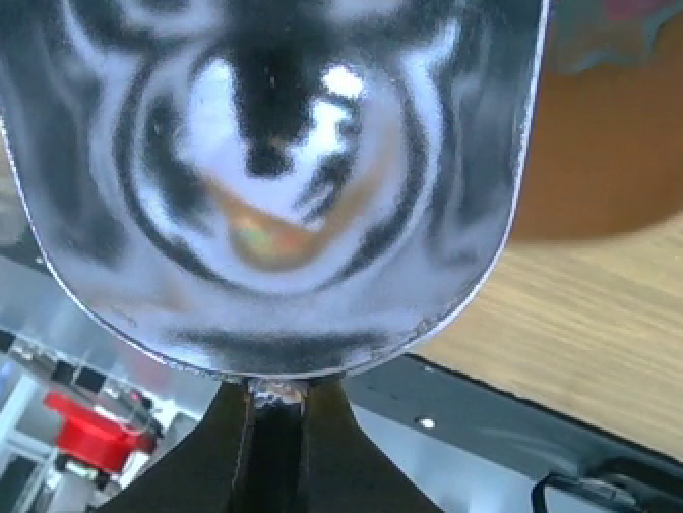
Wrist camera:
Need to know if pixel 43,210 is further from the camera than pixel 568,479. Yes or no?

no

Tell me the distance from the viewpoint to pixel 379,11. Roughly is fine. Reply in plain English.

Relative to the camera, pixel 379,11 sits at a depth of 8cm.

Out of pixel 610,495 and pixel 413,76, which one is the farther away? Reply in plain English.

Out of pixel 610,495 and pixel 413,76, the one further from the camera is pixel 610,495.

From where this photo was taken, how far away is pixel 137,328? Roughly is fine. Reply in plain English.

In camera coordinates, pixel 137,328 has a depth of 10cm.

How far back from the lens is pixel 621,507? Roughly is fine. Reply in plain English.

Pixel 621,507 lies at roughly 42cm from the camera.

